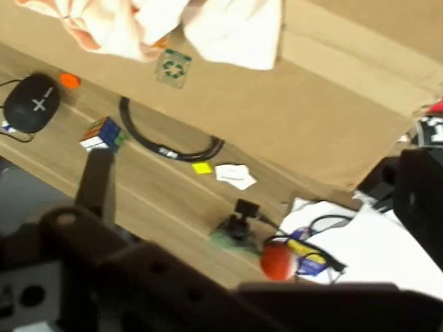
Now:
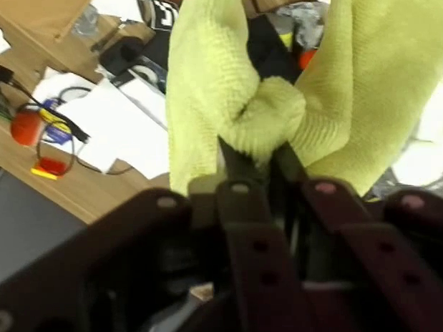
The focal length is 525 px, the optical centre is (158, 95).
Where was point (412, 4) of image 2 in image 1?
out of view
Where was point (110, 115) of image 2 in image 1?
[373, 242]
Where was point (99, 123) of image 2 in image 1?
[357, 251]
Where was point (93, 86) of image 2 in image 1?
[352, 214]
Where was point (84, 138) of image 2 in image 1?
[341, 268]
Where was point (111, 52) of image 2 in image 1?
[372, 177]
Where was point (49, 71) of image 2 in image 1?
[298, 201]
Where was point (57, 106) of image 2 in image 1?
[308, 237]
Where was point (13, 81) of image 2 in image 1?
[259, 215]
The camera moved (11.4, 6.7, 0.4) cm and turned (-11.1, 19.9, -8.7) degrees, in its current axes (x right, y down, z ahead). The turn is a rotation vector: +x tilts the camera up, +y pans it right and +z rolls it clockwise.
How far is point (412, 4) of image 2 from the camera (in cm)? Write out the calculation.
Same point in image 1: out of view, so can't triangulate
Estimated depth ≈ 17.2 cm
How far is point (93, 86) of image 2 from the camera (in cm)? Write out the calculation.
Same point in image 1: (352, 214)
Lens distortion: small
Corrected for the turn = (352, 214) rotated by (11.1, -19.9, 8.7) degrees = (148, 118)
Parallax in x = 148 − 93 = 55 px
Pixels from centre = 148 − 158 = -10 px
Depth = (focal length × move right − pixels from centre × move ahead) / parallax = (525 × 11.4 − (-10) × 0.4) / 55 = (5985 − (-4)) / 55 = 5989 / 55 = 108.9 cm
